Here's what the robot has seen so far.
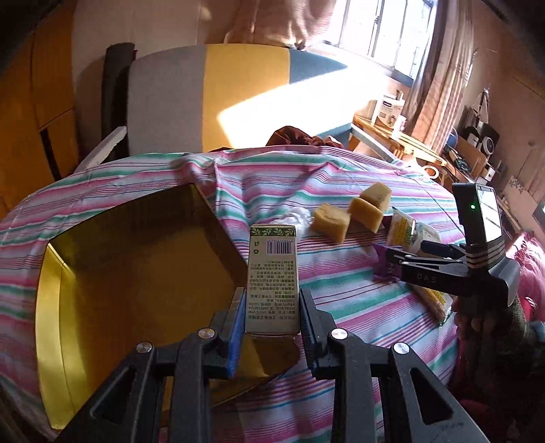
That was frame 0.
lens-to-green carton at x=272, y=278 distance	11.4 centimetres
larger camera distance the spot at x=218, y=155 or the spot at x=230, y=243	the spot at x=218, y=155
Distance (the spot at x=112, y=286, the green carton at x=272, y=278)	23.9 centimetres
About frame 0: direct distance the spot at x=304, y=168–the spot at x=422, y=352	42.6 centimetres
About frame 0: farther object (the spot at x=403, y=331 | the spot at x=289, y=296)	the spot at x=403, y=331
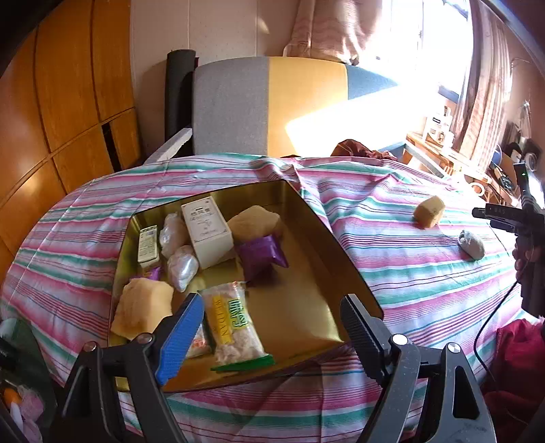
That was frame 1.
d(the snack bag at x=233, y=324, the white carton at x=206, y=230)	12.8 centimetres
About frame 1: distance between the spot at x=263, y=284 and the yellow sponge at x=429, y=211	36.9 centimetres
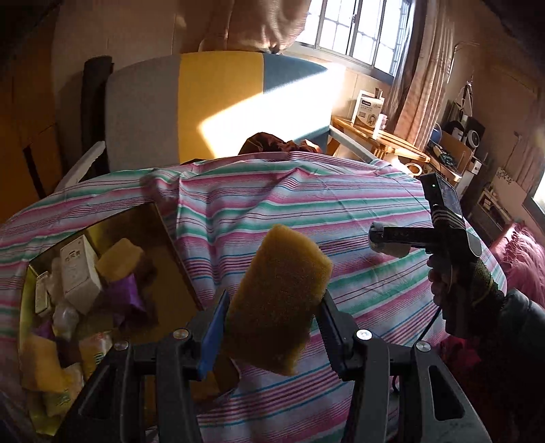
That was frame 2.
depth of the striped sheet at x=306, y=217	38.6 centimetres
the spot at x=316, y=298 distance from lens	9.9 centimetres
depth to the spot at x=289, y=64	74.6 centimetres
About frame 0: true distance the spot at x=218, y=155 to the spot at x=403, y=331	54.4 centimetres
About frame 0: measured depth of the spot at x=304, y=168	45.2 centimetres
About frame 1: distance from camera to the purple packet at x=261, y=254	26.0 centimetres
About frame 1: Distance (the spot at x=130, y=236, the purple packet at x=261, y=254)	20.7 centimetres
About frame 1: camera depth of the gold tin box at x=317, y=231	28.9 centimetres
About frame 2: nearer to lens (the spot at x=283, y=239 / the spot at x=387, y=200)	the spot at x=283, y=239
